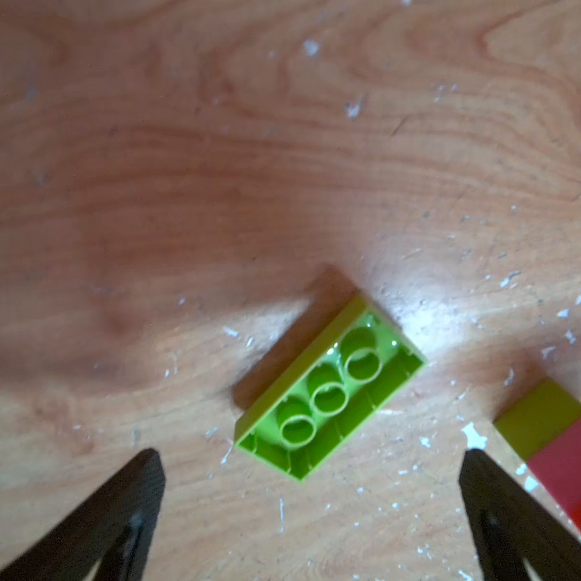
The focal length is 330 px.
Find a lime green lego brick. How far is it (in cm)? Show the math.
Position in the image: (358, 361)
Opposite edges: (292, 362), (358, 428)
Size in pixels = sqrt((358 - 292)**2 + (428 - 362)**2) = 93 px
Real size ~ 3.3 cm
Distance from the camera = focal length * real size / size in pixels = 330 * 3.3 / 93 = 11.7 cm
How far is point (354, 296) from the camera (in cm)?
11.0
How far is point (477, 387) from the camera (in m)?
0.14
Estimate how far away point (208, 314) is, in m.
0.10
